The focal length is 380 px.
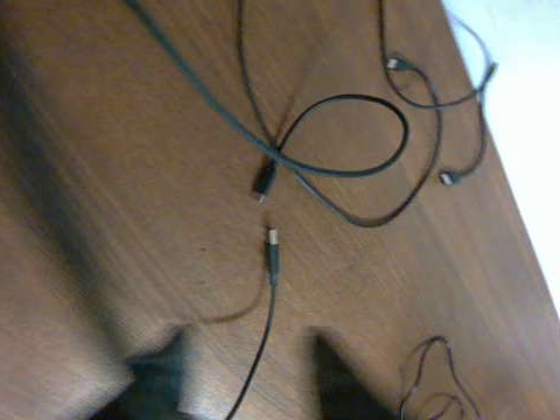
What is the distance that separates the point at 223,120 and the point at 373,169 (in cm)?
17.2

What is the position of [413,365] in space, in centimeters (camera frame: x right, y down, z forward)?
(16.7, 19.6, 48.5)

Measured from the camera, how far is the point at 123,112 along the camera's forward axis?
250mm

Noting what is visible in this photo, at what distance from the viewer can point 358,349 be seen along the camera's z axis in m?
0.422

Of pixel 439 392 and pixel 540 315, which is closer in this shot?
pixel 439 392

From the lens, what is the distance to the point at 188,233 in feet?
0.950

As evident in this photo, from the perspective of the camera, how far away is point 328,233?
1.217 ft

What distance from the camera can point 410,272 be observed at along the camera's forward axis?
0.451 metres

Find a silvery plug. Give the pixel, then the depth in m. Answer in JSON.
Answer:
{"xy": [274, 238], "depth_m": 0.335}

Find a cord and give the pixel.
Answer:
(259, 349)

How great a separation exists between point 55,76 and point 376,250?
13.03 inches

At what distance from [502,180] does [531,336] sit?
1.026 ft

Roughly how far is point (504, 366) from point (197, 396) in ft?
1.767

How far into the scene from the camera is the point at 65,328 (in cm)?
25.0

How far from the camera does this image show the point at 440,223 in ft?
1.542

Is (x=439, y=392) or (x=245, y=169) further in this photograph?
(x=439, y=392)

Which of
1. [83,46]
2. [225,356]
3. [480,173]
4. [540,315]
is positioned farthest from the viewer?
[540,315]

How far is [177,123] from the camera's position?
272mm

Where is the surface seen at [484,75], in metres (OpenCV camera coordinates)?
(0.230, -0.152, 0.438)
